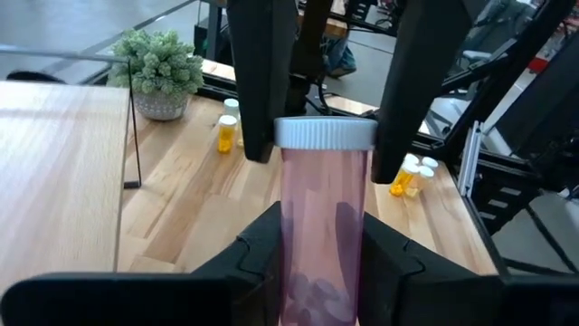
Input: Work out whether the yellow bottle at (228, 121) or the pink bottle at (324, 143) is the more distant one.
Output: the yellow bottle
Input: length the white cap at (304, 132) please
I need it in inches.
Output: about 1.0 inches
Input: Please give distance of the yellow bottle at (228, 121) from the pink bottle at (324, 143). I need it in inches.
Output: about 16.4 inches
